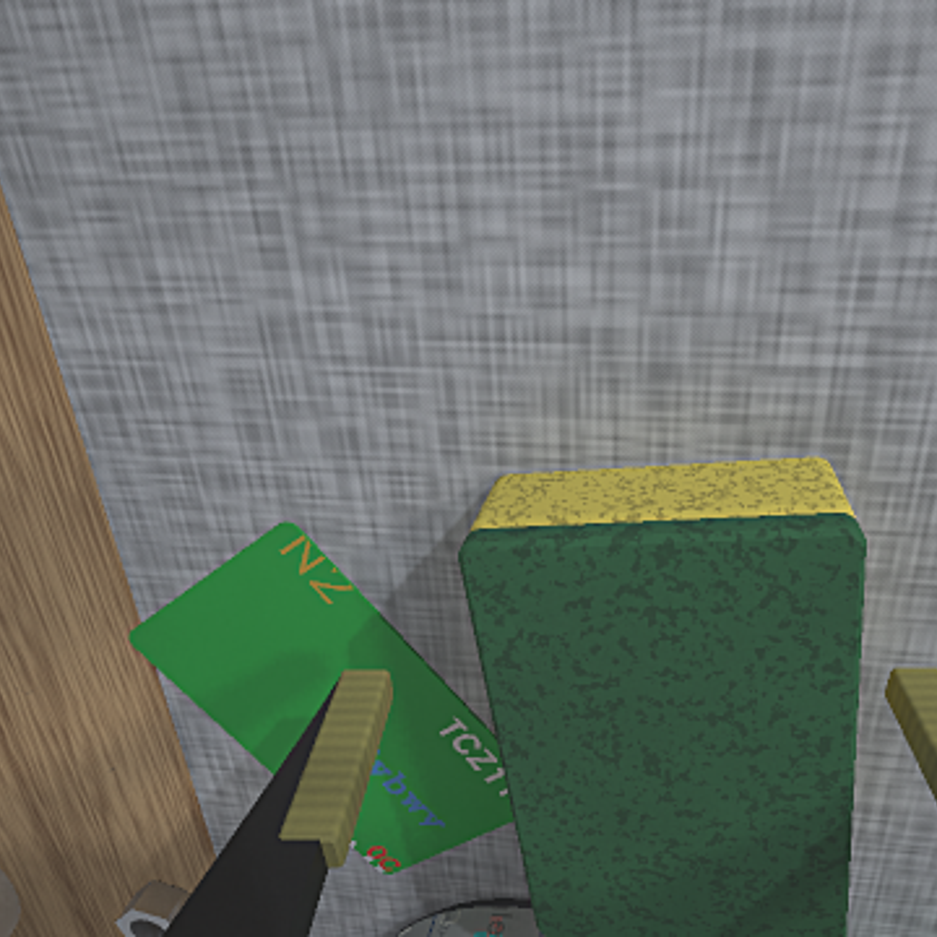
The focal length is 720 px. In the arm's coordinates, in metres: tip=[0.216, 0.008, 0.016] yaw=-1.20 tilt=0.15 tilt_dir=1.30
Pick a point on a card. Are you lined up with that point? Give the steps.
Card: pixel (282, 665)
Going straight down, the gripper lands at: (642, 629)
Offset right in the image: about -0.077 m
Offset up in the image: about -0.015 m
Image right, in the arm's axes = (cos(yaw), sin(yaw)) = (cos(-1.20), sin(-1.20)) = (0.362, -0.932)
Image up, in the arm's axes = (-sin(yaw), cos(yaw)) = (0.932, 0.362)
Move = offset right * image right + offset up * image up = -0.077 * (0.362, -0.932) + (-0.015) * (0.932, 0.362) = (-0.042, 0.066) m
Target = tip + move = (0.216, 0.008) + (-0.042, 0.066) = (0.174, 0.074) m
Distance to move = sqrt((-0.042)^2 + 0.066^2) = 0.078 m
Lined up (within 0.02 m)? 0.078 >= 0.02, so no
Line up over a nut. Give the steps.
Nut: pixel (152, 907)
Going straight down, the gripper lands at: (642, 629)
Offset right in the image: about -0.125 m
Offset up in the image: about -0.094 m
Image right, in the arm's axes = (cos(yaw), sin(yaw)) = (cos(-1.20), sin(-1.20)) = (0.362, -0.932)
Image up, in the arm's axes = (-sin(yaw), cos(yaw)) = (0.932, 0.362)
Move = offset right * image right + offset up * image up = -0.125 * (0.362, -0.932) + (-0.094) * (0.932, 0.362) = (-0.133, 0.082) m
Target = tip + move = (0.216, 0.008) + (-0.133, 0.082) = (0.083, 0.090) m
Distance to move = sqrt((-0.133)^2 + 0.082^2) = 0.156 m
Lined up before the move (within 0.02 m)? 0.156 >= 0.02, so no
